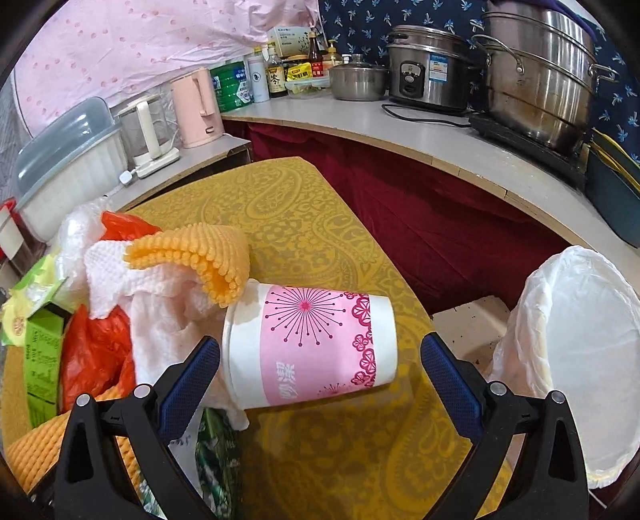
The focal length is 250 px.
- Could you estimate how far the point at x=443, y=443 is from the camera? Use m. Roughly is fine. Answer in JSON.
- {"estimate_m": 0.11}
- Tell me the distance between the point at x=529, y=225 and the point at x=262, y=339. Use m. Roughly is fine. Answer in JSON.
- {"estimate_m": 0.40}
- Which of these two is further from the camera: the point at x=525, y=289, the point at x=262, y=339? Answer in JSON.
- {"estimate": "point at x=525, y=289"}
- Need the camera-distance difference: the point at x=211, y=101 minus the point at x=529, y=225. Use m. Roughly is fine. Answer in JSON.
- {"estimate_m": 0.26}
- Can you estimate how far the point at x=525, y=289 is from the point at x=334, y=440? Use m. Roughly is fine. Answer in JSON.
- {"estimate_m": 0.20}
